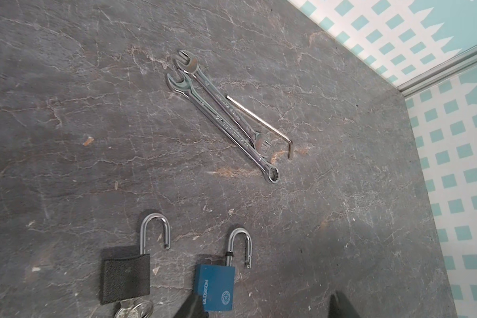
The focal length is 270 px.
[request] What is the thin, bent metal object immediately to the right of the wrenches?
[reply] It appears to be an L-shaped hex key.
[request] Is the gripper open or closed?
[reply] The gripper is open, with a clear gap between its two fingertips.
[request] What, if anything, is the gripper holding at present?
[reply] Nothing appears to be held.
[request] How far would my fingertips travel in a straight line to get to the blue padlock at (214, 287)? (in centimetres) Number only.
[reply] 15.4
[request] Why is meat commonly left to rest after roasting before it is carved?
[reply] Resting helps the meat retain more of its juices when it is carved.
